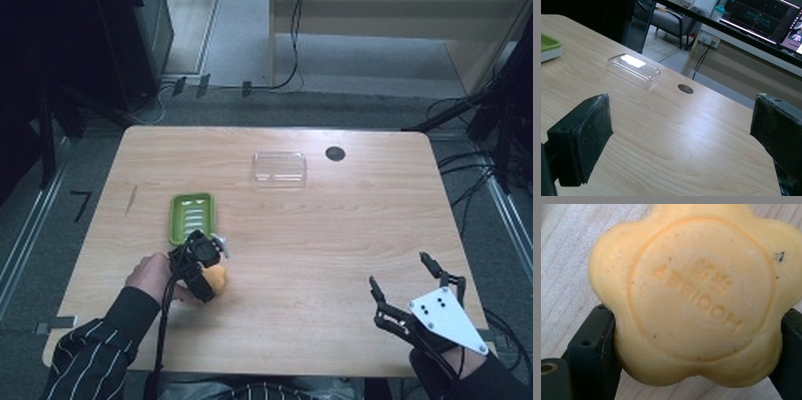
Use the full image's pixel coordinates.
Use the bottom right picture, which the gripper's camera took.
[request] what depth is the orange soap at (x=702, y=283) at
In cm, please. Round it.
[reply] 6 cm or so.
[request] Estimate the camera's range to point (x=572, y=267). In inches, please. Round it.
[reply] 4 in or so.
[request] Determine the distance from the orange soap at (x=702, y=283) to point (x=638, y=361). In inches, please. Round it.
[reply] Around 1 in.
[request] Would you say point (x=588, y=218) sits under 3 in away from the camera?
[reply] no
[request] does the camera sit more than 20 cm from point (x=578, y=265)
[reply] no
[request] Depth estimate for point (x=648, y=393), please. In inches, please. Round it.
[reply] Roughly 5 in from the viewpoint.
